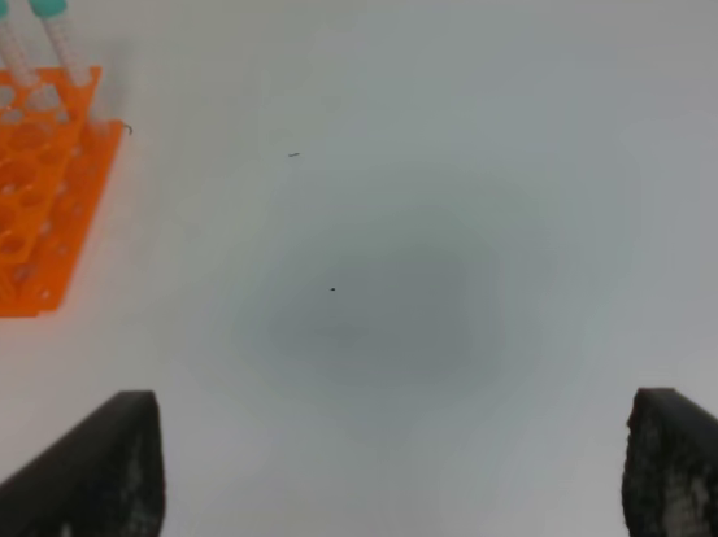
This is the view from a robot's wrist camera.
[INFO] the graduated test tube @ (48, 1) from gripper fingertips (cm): 44.1
